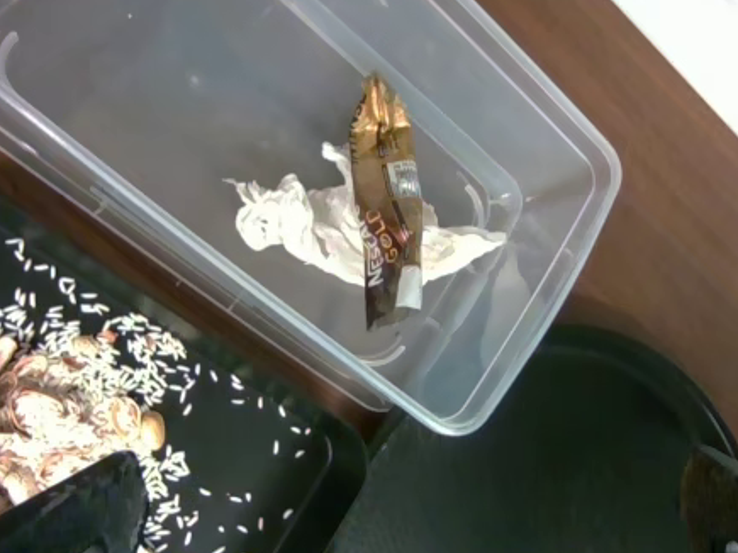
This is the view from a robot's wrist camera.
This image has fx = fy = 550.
- jaw tips to the tray at (270, 450) forward along the tool axis: 16.7 cm
- the tray at (270, 450) left-right relation to gripper: left
